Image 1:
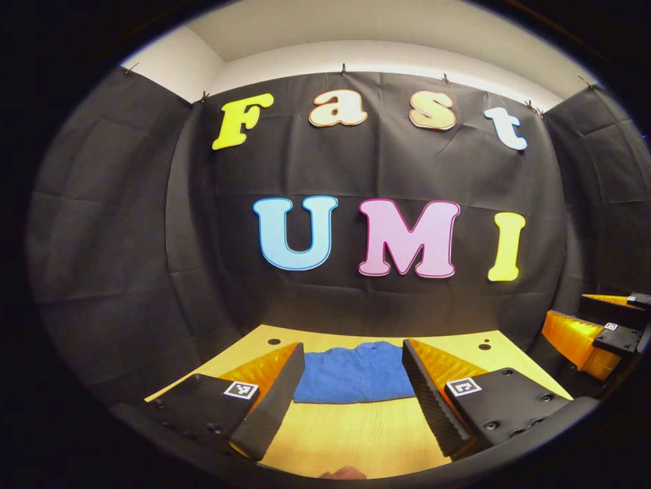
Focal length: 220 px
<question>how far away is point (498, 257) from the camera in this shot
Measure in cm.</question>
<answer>58.5 cm</answer>
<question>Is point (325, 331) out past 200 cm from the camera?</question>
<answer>Nope</answer>
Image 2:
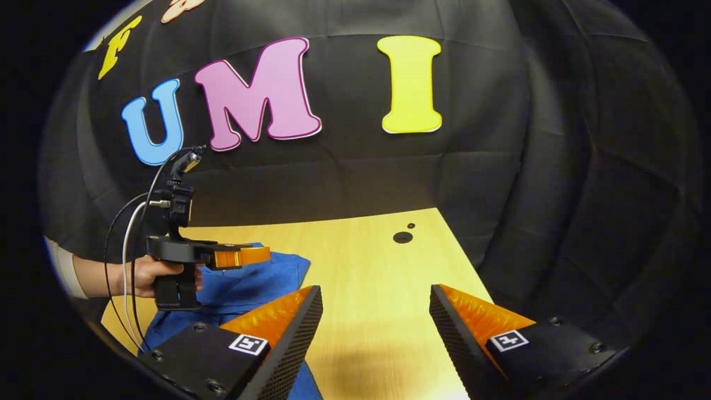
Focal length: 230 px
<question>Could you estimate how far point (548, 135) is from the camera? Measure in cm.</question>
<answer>47.0 cm</answer>
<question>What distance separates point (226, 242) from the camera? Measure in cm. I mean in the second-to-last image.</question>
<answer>89.6 cm</answer>
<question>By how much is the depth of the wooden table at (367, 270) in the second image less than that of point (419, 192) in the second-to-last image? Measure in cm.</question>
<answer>14.9 cm</answer>
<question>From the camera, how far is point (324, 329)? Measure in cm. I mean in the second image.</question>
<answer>34.5 cm</answer>
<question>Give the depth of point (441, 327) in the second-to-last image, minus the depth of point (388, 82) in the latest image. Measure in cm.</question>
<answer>22.6 cm</answer>
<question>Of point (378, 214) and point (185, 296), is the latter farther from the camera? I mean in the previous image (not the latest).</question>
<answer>Yep</answer>
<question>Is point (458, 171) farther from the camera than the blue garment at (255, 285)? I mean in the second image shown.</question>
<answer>Yep</answer>
